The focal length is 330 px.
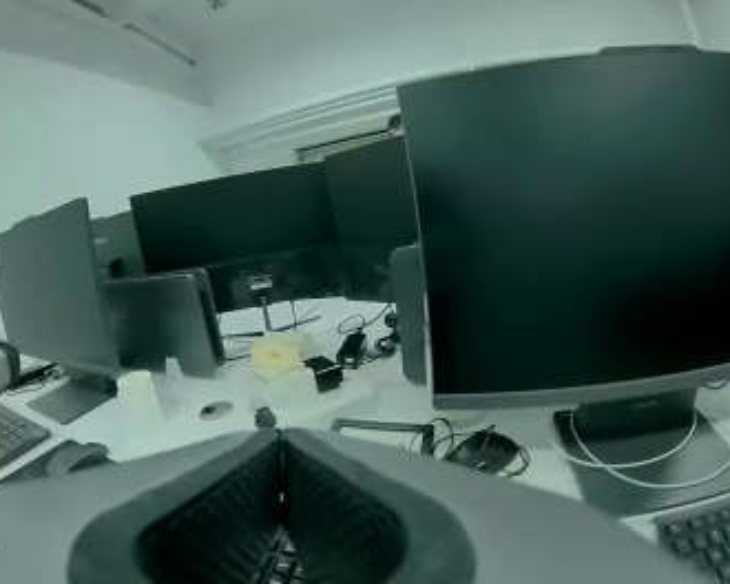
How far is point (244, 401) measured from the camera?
1.992ft

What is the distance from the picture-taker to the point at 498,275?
12.03 inches

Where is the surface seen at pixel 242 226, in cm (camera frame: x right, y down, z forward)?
(-31.5, -16.8, 81.2)

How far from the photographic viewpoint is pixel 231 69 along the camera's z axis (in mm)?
2901

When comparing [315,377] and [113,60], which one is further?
[113,60]

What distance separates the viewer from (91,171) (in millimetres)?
1733

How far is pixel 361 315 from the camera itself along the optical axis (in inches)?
40.08

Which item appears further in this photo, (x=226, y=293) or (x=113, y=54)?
(x=113, y=54)

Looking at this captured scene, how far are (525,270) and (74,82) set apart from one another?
2913 millimetres

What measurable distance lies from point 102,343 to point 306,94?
3190 mm

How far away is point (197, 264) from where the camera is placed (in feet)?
2.611

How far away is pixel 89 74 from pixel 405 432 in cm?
302.4

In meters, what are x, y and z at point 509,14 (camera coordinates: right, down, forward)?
(1.466, -2.463, 2.466)

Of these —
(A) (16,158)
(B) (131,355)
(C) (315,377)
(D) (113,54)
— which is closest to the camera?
(C) (315,377)

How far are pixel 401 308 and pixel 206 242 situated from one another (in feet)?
1.785

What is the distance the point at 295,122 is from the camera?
299.9cm

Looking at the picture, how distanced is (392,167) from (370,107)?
104.83 inches

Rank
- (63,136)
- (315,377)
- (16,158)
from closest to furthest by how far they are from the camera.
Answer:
(315,377), (16,158), (63,136)

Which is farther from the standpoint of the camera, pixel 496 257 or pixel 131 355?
pixel 131 355

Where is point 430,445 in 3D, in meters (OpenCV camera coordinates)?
(0.091, 0.205, 0.441)

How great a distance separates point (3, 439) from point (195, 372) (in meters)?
0.436

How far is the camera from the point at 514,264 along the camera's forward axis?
0.988 ft

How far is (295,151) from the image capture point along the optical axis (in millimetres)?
3319
